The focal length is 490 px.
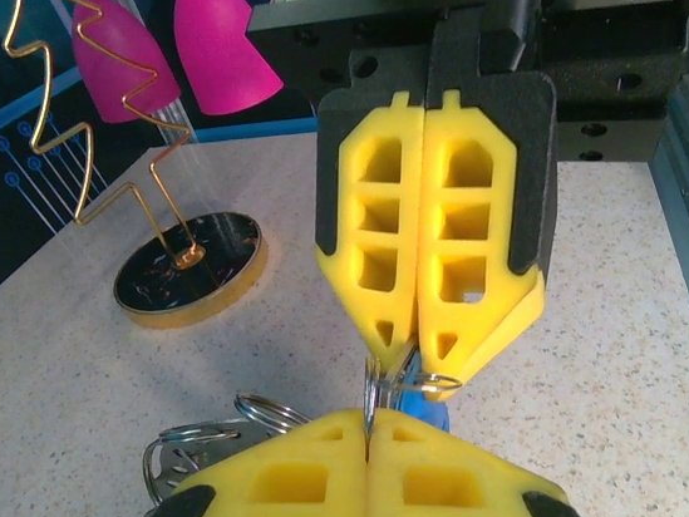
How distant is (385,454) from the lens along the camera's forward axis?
7.3cm

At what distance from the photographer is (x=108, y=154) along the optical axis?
74.0cm

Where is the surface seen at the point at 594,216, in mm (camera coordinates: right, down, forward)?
(221, -37, 422)

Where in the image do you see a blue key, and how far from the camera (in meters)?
[424,403], 0.111 meters

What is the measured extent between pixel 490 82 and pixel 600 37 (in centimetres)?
3.9

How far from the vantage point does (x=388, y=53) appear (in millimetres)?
113

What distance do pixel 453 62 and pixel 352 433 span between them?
0.07 metres

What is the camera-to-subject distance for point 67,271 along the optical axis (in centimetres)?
57.2

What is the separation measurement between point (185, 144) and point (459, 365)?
794 mm

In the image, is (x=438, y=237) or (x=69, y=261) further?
(x=69, y=261)

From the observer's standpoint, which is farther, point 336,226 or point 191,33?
point 191,33

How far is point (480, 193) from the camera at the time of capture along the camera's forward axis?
98 mm

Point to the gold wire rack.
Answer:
[186,261]

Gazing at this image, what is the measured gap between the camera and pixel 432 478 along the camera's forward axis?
7.2cm

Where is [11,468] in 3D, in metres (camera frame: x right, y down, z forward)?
(-0.249, 0.157, 0.371)

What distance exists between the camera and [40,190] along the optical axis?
636mm

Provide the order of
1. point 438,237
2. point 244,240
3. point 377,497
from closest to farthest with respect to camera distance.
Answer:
point 377,497 → point 438,237 → point 244,240

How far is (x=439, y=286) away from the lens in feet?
0.35

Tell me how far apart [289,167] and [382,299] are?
549mm
